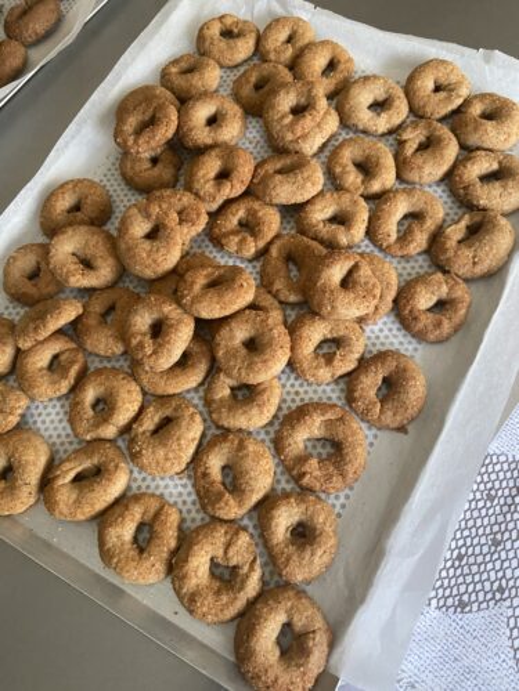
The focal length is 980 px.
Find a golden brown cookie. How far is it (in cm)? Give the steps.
Position in the image: (205, 576)
Opposite edges: (211, 622), (222, 521)
Span in pixels = √((222 - 211)² + (622 - 521)²) = 102 px
Physical span ≈ 5.8 cm
Distance = focal length × physical span / span in pixels = 980 × 5.8 / 102 = 55.7 cm
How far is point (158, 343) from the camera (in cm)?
60.6
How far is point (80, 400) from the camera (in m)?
0.614
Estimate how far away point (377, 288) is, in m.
0.612
